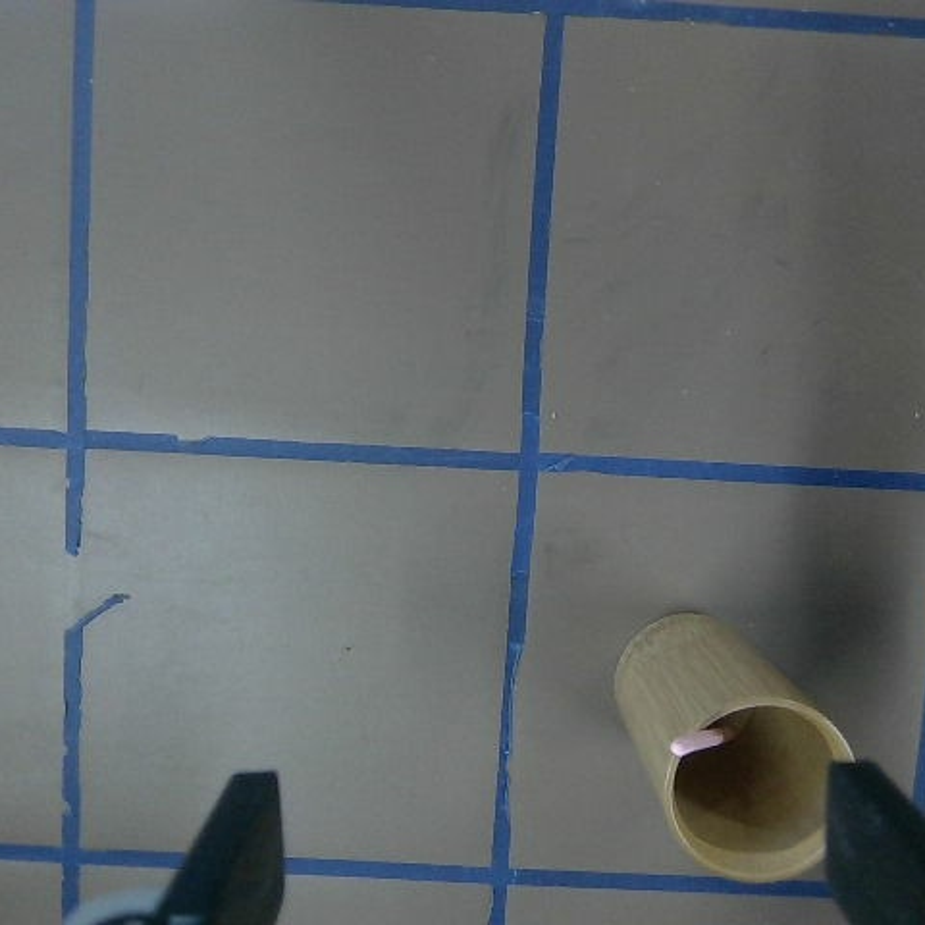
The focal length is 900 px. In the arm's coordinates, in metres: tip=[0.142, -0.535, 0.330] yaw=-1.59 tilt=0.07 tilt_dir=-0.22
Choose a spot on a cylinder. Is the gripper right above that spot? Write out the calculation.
Cylinder: at (729, 762)
Spot straight below the gripper: (497, 542)
Gap right in the image ≈ 0.119 m
Gap up in the image ≈ -0.117 m
Image right, in the arm's axes = (cos(yaw), sin(yaw)) = (cos(-1.59), sin(-1.59)) = (-0.019, -1.000)
Image up, in the arm's axes = (-sin(yaw), cos(yaw)) = (1.000, -0.019)
Move = gap right * image right + gap up * image up = 0.119 * (-0.019, -1.000) + (-0.117) * (1.000, -0.019) = (-0.119, -0.117) m
Goal = tip + move = (0.142, -0.535) + (-0.119, -0.117) = (0.023, -0.652) m
Distance to move = sqrt((-0.119)^2 + (-0.117)^2) = 0.167 m
Lined up (within 0.02 m)? 0.167 >= 0.02, so no
